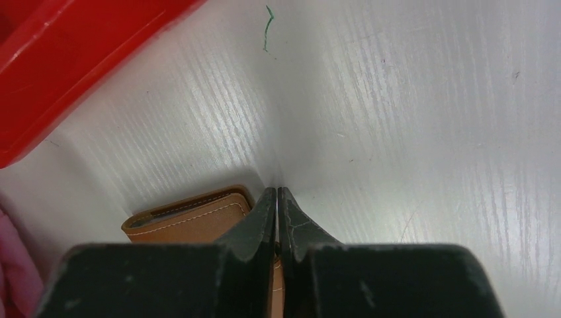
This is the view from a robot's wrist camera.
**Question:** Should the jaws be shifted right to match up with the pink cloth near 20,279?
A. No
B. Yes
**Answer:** A.

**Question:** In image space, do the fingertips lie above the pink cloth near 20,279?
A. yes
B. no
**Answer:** A.

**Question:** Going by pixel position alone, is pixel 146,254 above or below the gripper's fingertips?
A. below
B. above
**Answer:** A.

